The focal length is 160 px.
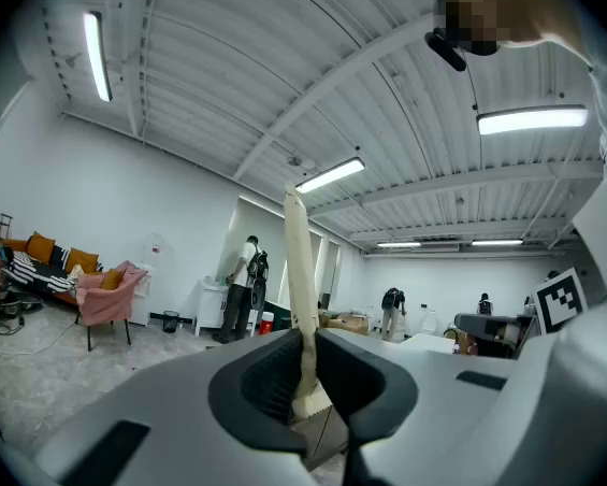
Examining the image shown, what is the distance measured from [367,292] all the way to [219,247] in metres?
4.865

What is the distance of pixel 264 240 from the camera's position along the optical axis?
133.14 inches

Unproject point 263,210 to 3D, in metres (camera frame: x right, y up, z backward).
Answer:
(-0.853, 0.709, -3.414)

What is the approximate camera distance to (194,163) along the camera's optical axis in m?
2.469

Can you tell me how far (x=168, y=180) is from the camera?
2.176m

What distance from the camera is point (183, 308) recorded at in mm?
2203

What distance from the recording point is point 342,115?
1.464 m

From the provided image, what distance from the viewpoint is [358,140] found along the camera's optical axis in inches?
68.44

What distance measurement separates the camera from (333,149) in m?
1.978

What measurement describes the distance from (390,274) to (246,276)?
466.0cm

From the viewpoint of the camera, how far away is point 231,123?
5.768 feet

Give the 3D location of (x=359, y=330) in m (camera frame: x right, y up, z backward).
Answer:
(1.161, -1.818, -2.996)

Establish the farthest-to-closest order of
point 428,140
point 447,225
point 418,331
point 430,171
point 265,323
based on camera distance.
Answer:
point 418,331
point 447,225
point 430,171
point 428,140
point 265,323

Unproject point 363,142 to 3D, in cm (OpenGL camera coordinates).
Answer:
(72.3, 123.4, -174.5)

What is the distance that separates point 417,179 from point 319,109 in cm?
170.8

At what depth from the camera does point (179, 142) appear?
210.4 cm

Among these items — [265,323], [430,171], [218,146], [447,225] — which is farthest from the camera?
[447,225]

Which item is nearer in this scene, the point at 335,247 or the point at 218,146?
the point at 218,146

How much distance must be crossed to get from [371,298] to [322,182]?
455.0cm

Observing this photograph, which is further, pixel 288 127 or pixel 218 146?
pixel 218 146

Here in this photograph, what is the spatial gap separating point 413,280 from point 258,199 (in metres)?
4.932

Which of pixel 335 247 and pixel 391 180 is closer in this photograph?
pixel 391 180

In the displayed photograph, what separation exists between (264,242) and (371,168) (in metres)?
2.426
